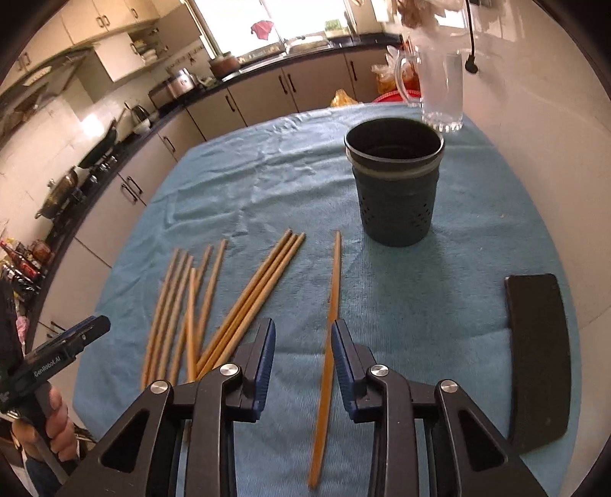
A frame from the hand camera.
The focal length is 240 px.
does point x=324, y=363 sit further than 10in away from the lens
nope
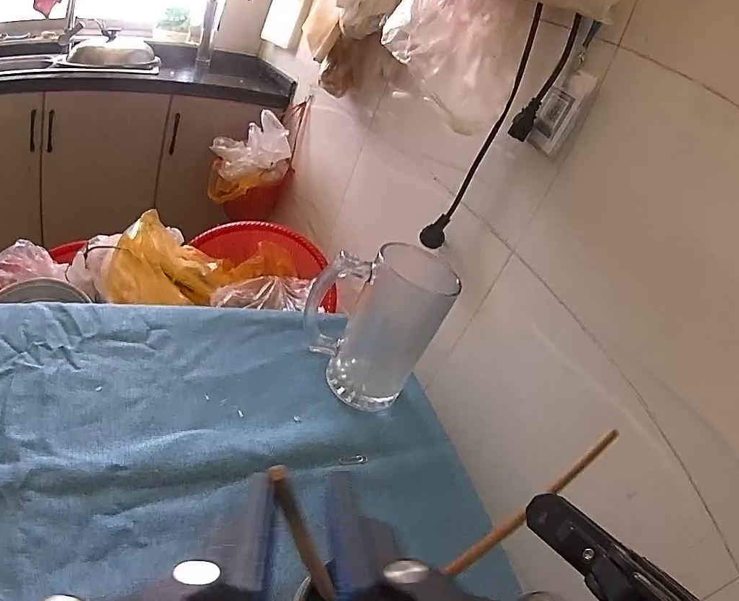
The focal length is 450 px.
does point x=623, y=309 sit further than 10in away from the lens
yep
